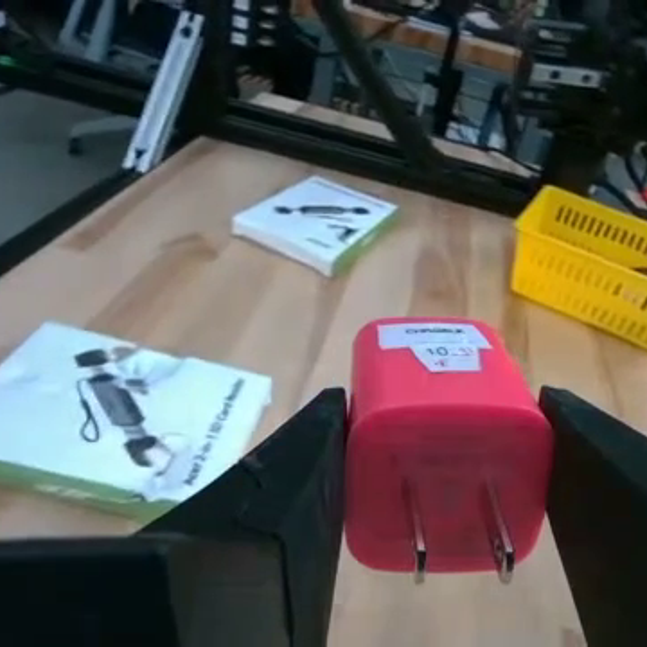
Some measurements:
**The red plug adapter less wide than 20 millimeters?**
no

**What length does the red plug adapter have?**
46 millimeters

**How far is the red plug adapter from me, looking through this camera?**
89 millimeters

